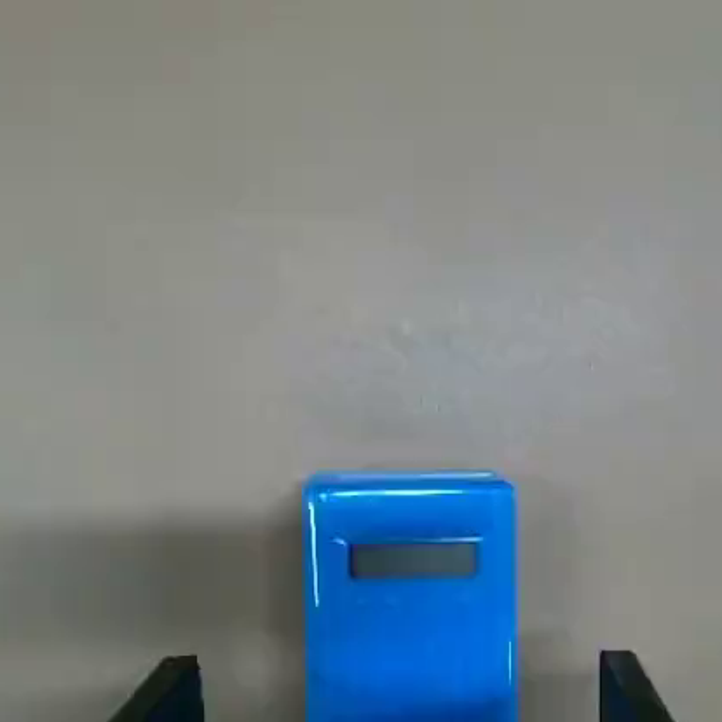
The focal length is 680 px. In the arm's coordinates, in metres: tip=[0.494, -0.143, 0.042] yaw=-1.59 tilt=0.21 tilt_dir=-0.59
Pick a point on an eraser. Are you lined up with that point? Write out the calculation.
Eraser: pixel (410, 646)
Where the gripper would land: (405, 654)
Error right in the image ≈ 0.001 m
Error up in the image ≈ 0.002 m
Image right, in the arm's axes = (cos(yaw), sin(yaw)) = (cos(-1.59), sin(-1.59)) = (-0.019, -1.000)
Image up, in the arm's axes = (-sin(yaw), cos(yaw)) = (1.000, -0.019)
Move = error right · image right + error up · image up = 0.001 · (-0.019, -1.000) + 0.002 · (1.000, -0.019) = (0.002, -0.001) m
Target = tip + move = (0.494, -0.143) + (0.002, -0.001) = (0.496, -0.144) m
Length of the move = √(0.002² + (-0.001)²) = 0.002 m
Lined up (within 0.02 m)? 0.002 < 0.02, so yes
